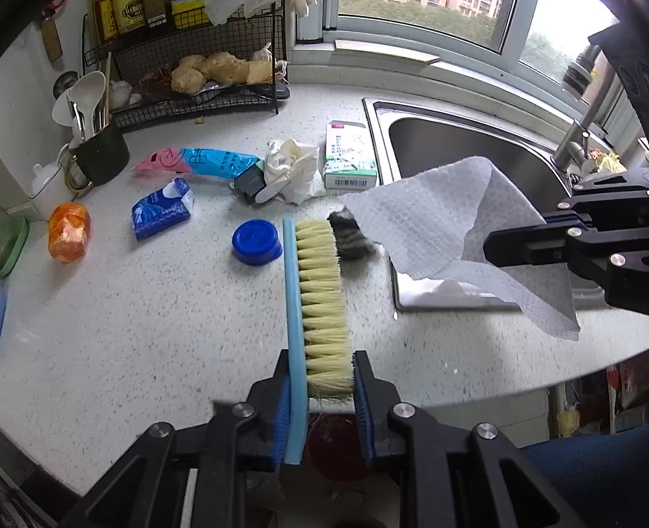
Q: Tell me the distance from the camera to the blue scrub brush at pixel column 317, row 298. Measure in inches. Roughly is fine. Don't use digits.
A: four inches
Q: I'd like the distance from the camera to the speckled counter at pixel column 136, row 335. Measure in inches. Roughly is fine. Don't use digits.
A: eight inches
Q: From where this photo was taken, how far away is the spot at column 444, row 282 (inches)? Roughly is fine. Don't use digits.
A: ten inches
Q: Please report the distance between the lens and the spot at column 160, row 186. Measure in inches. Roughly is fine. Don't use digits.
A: twelve inches
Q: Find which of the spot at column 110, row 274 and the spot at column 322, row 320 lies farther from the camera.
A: the spot at column 110, row 274
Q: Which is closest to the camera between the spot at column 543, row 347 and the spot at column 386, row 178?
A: the spot at column 543, row 347
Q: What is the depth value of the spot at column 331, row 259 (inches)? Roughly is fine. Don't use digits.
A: five inches
